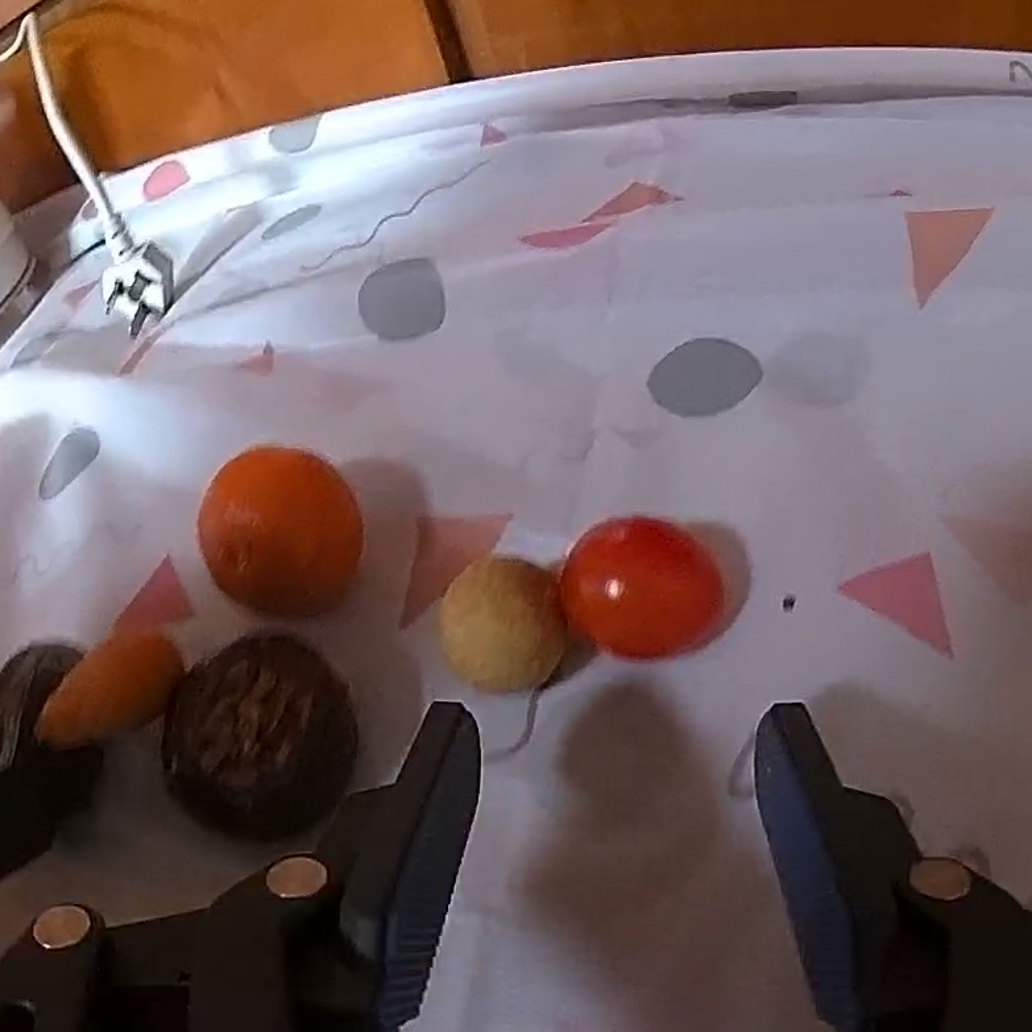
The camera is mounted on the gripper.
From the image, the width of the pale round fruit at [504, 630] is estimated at 1.0 inches.
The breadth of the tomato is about 1.2 inches.
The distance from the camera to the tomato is 5.9 inches.
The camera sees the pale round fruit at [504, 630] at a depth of 5.8 inches.
